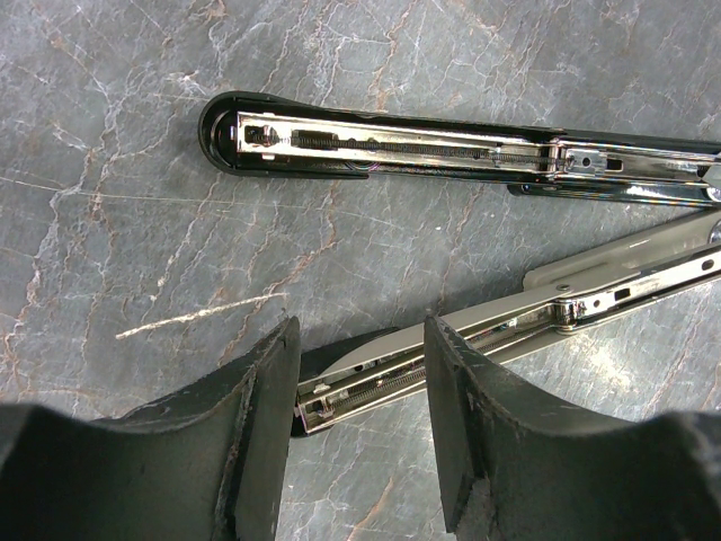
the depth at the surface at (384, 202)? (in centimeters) about 20 centimeters
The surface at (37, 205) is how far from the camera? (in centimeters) about 16 centimeters
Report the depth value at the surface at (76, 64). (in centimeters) about 15 centimeters
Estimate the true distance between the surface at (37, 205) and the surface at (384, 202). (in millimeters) about 133 millimeters
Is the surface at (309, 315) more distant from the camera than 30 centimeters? no
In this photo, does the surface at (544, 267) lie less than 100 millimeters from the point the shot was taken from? no
